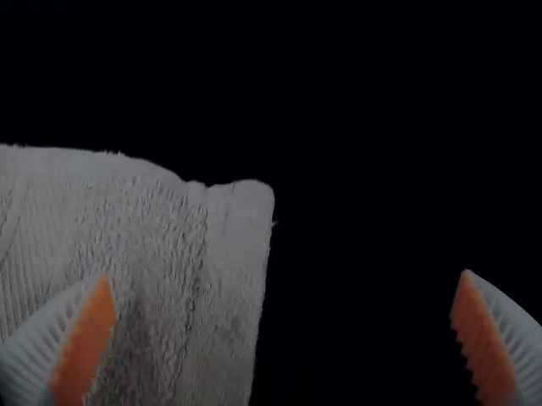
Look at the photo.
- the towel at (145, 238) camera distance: 0.15 m
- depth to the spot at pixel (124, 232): 0.15 m
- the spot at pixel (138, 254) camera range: 0.15 m
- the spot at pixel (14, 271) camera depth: 0.14 m
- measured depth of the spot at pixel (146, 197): 0.15 m
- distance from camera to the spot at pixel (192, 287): 0.15 m
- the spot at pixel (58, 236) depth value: 0.14 m
